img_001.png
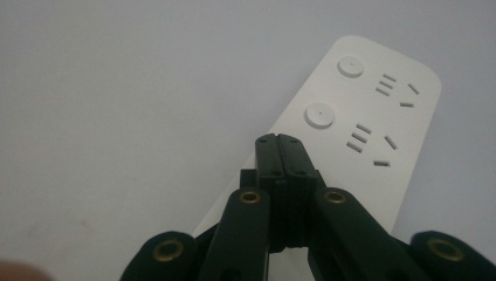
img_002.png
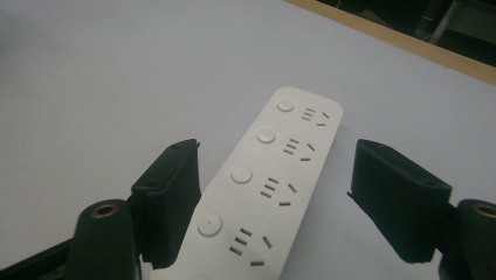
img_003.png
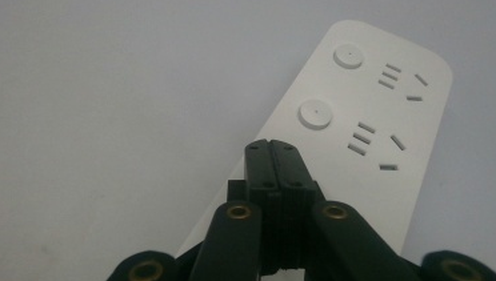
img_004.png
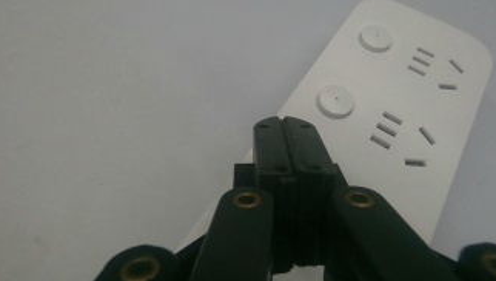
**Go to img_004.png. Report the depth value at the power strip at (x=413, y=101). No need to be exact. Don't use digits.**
fourteen centimetres

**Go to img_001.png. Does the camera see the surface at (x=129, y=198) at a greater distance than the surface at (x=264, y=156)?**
yes

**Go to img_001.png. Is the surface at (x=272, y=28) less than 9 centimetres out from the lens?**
no

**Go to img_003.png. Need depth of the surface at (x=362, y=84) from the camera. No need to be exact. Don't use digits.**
fourteen centimetres

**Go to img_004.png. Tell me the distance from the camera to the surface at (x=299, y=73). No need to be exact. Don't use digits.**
eighteen centimetres

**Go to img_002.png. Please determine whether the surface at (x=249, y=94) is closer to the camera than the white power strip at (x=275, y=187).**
no

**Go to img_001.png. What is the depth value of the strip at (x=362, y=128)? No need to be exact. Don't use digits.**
thirteen centimetres

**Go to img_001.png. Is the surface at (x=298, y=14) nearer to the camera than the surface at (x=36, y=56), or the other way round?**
the surface at (x=36, y=56)

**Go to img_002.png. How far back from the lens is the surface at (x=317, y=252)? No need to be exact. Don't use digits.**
eighteen centimetres

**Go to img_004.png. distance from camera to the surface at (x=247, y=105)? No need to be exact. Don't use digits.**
seventeen centimetres

